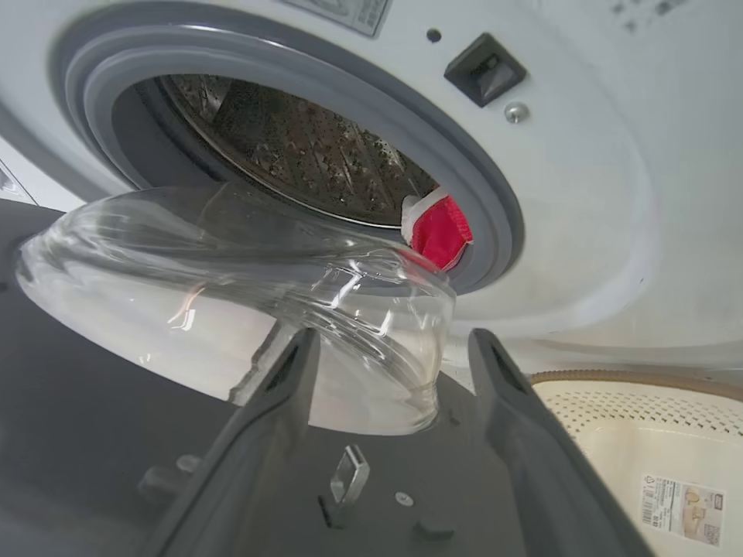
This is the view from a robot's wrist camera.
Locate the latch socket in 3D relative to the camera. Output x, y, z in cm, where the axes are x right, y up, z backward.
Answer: 4.0, 9.3, -14.4
